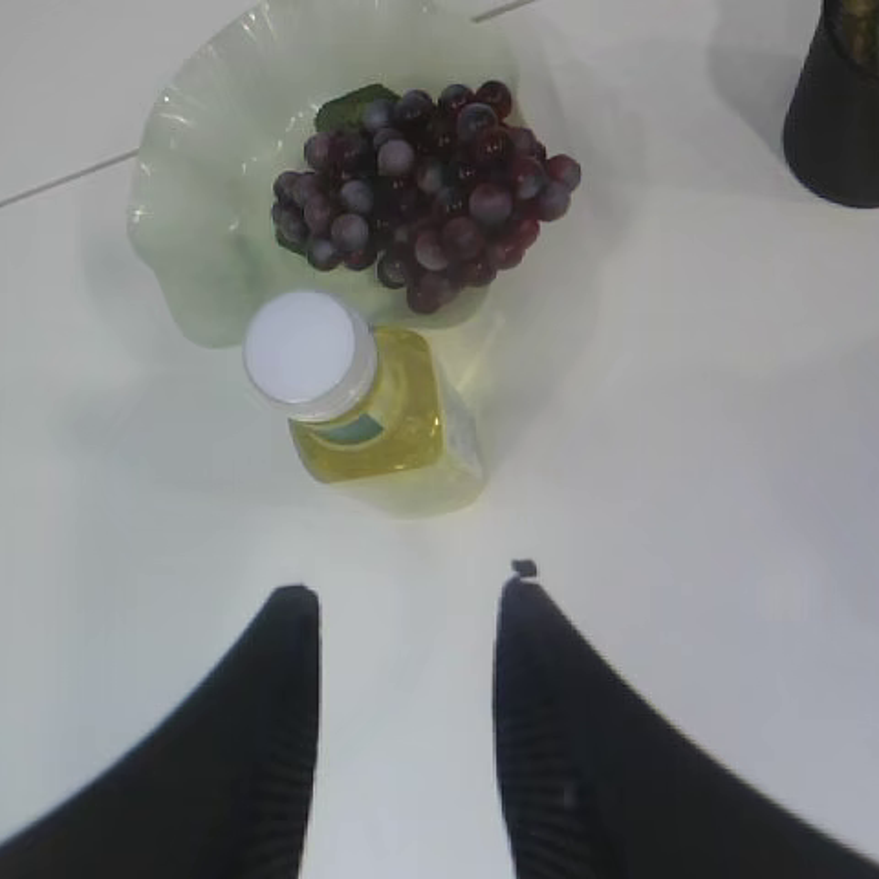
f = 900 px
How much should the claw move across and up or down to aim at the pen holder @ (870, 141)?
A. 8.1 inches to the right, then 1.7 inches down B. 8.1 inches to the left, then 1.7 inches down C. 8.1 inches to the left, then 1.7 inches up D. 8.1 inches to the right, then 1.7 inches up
D

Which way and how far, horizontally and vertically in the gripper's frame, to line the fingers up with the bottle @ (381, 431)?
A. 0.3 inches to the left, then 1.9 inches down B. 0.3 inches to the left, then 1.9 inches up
A

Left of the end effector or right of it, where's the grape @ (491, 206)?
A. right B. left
A

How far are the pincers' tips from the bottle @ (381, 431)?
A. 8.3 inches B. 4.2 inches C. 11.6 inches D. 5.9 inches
A

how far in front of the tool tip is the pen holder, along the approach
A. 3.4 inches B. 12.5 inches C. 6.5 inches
B

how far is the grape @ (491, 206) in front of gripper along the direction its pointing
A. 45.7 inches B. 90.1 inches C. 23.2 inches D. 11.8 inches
D

